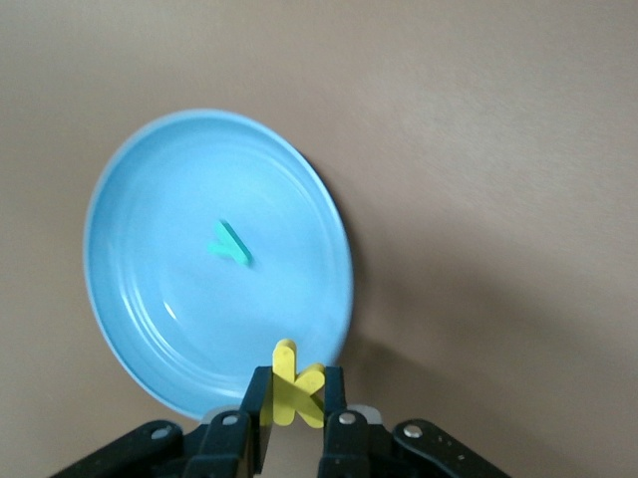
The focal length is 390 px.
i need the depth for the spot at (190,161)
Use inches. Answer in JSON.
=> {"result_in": 10.0}
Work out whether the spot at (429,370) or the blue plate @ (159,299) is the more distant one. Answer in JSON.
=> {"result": "blue plate @ (159,299)"}
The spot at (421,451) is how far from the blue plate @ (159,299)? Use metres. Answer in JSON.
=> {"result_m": 0.229}
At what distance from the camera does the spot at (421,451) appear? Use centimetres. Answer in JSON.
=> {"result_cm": 10.0}
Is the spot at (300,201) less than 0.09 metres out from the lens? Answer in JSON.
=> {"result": false}
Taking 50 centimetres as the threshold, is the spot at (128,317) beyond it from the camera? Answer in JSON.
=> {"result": false}
